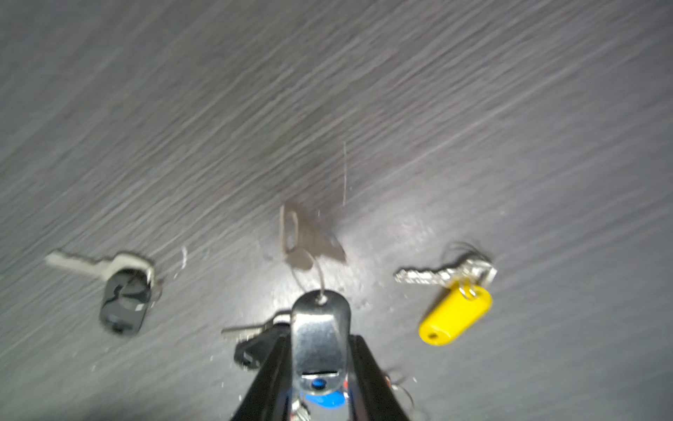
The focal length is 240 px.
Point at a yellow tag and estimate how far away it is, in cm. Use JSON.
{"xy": [456, 313], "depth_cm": 13.6}
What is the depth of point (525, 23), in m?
0.092
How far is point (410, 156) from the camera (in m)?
0.110
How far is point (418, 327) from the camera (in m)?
0.150
